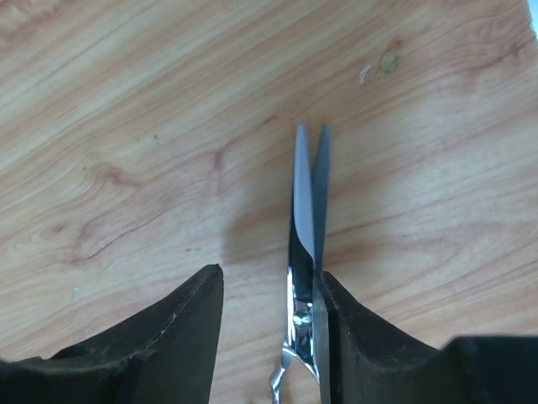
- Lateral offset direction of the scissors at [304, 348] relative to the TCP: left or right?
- Easy: right.
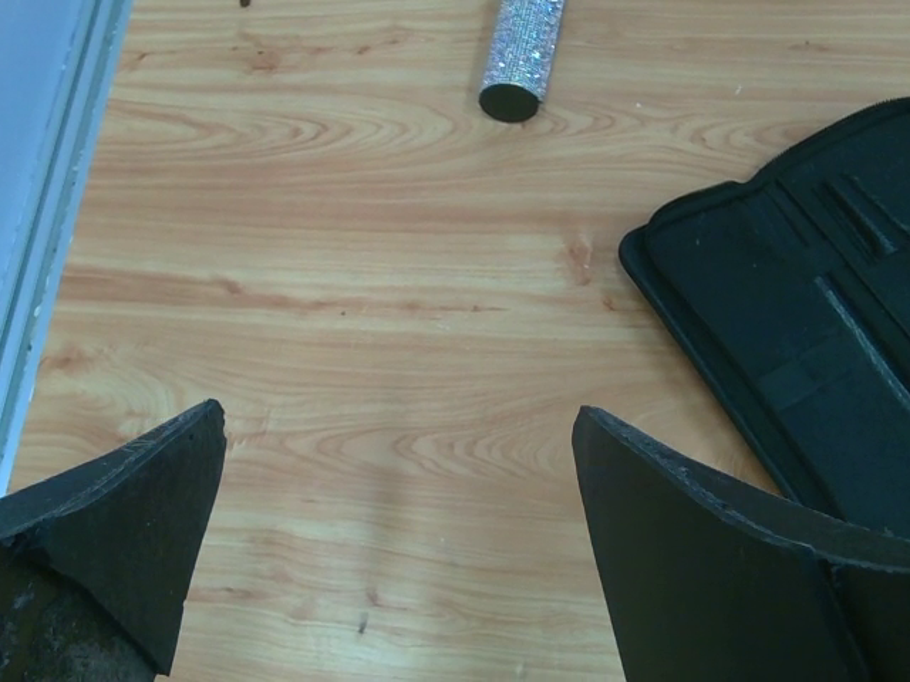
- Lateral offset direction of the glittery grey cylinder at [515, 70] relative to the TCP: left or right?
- Easy: right.
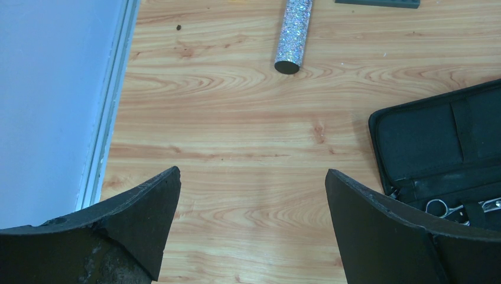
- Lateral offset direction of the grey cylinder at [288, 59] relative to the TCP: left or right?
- Easy: right.
